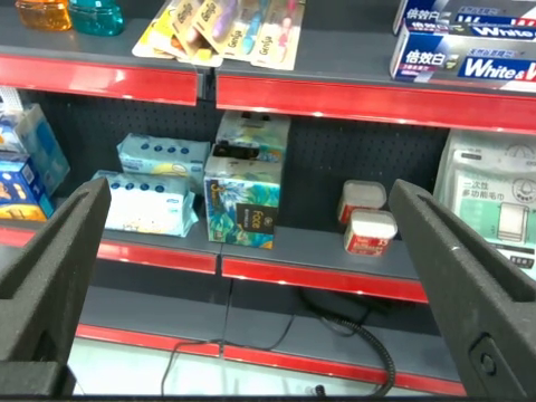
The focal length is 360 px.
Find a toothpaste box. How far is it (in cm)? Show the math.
Pixel: (509, 57)
Opposite edges: (486, 87), (490, 26)
Size in pixels = sqrt((490 - 486)**2 + (87 - 26)**2) = 61 px
Real size ~ 6.4 cm
Distance = focal length * real size / size in pixels = 360 * 6.4 / 61 = 37.8 cm
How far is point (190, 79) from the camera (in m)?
0.447
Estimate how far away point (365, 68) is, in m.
0.444
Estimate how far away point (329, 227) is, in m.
0.784
